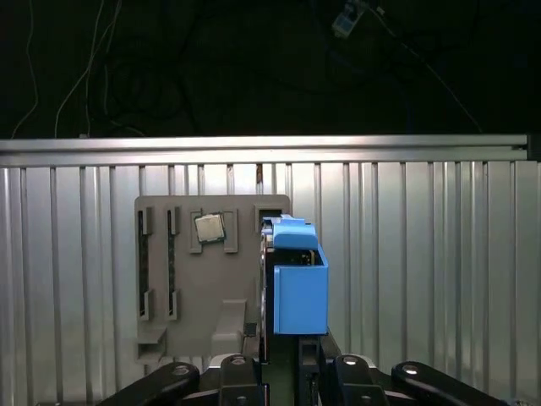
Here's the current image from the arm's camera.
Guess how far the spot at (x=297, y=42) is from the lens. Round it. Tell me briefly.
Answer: The distance between the lens and the spot at (x=297, y=42) is 50 inches.
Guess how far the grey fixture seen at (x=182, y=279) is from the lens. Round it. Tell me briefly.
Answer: The distance between the lens and the grey fixture seen at (x=182, y=279) is 17 inches.
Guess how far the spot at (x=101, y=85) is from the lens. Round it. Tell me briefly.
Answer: The distance between the lens and the spot at (x=101, y=85) is 49 inches.
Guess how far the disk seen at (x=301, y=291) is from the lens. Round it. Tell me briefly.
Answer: The distance between the lens and the disk seen at (x=301, y=291) is 5 inches.
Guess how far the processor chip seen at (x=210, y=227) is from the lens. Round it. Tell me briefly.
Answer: The distance between the lens and the processor chip seen at (x=210, y=227) is 17 inches.
